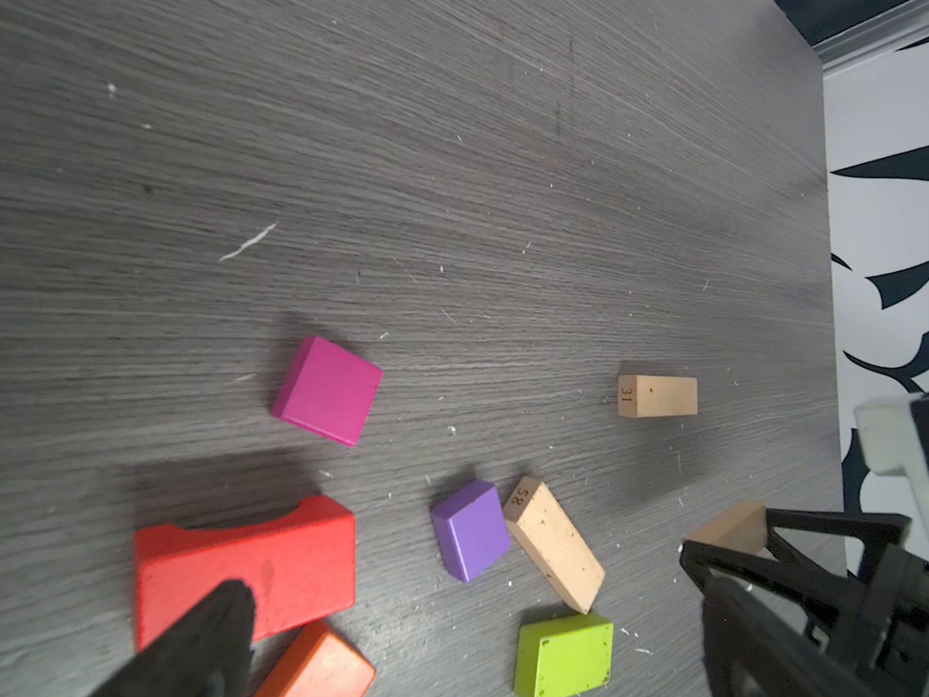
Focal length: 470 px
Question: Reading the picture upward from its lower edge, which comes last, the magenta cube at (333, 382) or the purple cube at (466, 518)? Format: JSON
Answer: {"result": "the magenta cube"}

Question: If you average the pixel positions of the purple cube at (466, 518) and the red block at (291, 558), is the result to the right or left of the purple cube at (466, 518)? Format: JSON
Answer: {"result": "left"}

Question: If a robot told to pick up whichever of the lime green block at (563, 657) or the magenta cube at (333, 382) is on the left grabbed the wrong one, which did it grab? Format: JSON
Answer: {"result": "the lime green block"}

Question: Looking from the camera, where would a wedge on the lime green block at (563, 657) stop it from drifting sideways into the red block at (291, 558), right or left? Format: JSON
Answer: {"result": "left"}

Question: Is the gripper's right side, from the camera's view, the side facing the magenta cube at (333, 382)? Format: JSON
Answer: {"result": "no"}

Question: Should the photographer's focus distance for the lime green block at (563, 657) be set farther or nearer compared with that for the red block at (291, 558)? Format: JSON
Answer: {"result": "farther"}

